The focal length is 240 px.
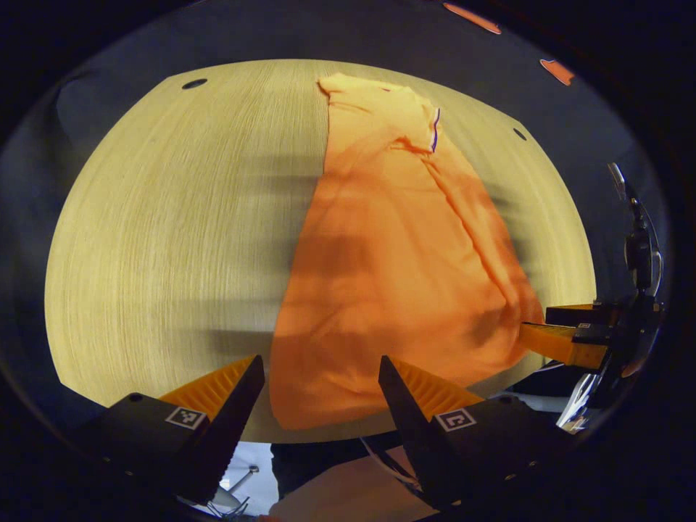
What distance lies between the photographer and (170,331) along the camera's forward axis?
0.165 meters

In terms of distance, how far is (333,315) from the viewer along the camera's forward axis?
19.9 cm

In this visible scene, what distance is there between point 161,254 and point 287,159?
186 mm

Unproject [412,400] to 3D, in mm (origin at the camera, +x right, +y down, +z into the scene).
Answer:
(34, 76, 91)

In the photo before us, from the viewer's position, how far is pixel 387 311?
8.23 inches

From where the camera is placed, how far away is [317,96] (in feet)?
0.951

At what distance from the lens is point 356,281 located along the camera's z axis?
8.34 inches

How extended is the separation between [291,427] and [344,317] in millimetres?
136

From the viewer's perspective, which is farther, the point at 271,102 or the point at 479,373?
the point at 271,102

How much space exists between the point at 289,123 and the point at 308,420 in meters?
0.400

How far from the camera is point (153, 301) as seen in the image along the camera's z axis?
0.167 m

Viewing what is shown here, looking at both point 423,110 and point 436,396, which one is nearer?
point 436,396

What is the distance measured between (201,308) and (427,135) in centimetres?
39.5

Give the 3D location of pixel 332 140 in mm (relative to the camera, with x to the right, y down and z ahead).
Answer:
(-16, -175, 259)

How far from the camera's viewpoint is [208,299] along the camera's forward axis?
7.24 inches

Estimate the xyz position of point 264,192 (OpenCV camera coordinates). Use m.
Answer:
(-0.086, -0.083, 0.225)

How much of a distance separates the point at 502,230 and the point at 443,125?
0.248 meters

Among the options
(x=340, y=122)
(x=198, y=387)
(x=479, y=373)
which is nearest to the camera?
(x=198, y=387)

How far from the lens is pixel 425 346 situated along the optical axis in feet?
0.682

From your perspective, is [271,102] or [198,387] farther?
[271,102]

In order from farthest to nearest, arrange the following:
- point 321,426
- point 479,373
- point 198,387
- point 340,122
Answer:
point 340,122 > point 479,373 > point 321,426 > point 198,387

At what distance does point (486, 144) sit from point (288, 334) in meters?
0.514

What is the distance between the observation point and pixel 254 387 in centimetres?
11.6
